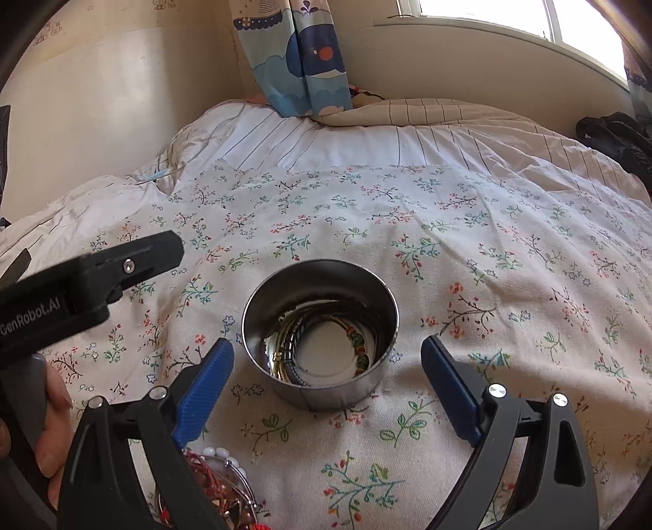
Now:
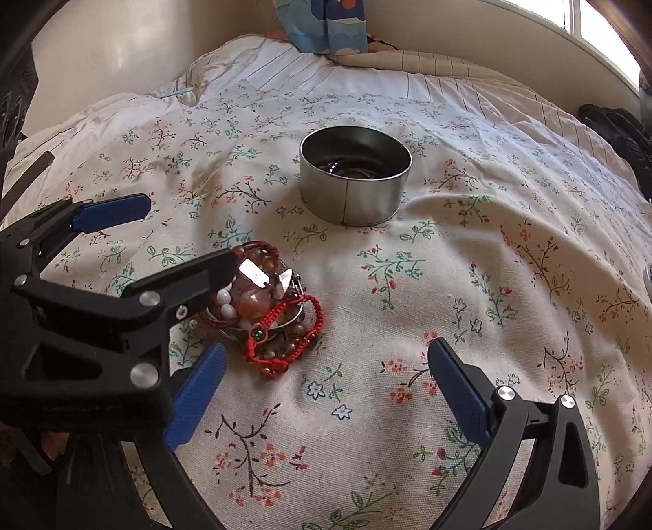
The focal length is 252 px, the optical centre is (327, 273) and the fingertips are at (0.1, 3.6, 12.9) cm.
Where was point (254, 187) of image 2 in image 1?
[206, 355]
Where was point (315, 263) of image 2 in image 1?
[275, 471]
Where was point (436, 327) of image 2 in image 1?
out of view
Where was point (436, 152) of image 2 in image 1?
[437, 269]
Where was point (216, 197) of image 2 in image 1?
[167, 367]
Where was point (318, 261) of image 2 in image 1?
[278, 470]
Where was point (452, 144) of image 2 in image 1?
[458, 250]
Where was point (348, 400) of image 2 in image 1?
out of view
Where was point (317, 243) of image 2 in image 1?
[277, 444]
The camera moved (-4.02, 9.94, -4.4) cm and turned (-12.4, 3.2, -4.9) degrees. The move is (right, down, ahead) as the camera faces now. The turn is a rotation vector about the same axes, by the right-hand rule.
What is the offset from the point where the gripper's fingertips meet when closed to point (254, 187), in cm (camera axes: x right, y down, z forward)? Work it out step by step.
Same point in image 1: (206, 355)
Lens distortion: too large to triangulate
Estimated depth ≈ 22.3 cm
Right of the camera ≈ -6.9 cm
Down from the camera ≈ -8.3 cm
From the fingertips = (right, down, depth) - fingertips = (-6.9, -8.3, 22.3) - (0.1, 3.6, 12.9) = (-7.0, -11.9, 9.4) cm
Between the fingers? no
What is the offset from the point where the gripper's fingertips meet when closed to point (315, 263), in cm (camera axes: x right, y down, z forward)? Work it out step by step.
Same point in image 1: (275, 471)
Lens distortion: too large to triangulate
Estimated depth ≈ 18.2 cm
Right of the camera = (x - centre x) × depth / focal length = (315 - 327) × 18.2 / 252 = -0.9 cm
Down from the camera = (y - centre y) × depth / focal length = (263 - 273) × 18.2 / 252 = -0.7 cm
From the fingertips = (right, down, depth) - fingertips = (-0.9, -0.7, 18.2) - (0.1, 3.6, 12.9) = (-1.0, -4.3, 5.3) cm
Between the fingers? no
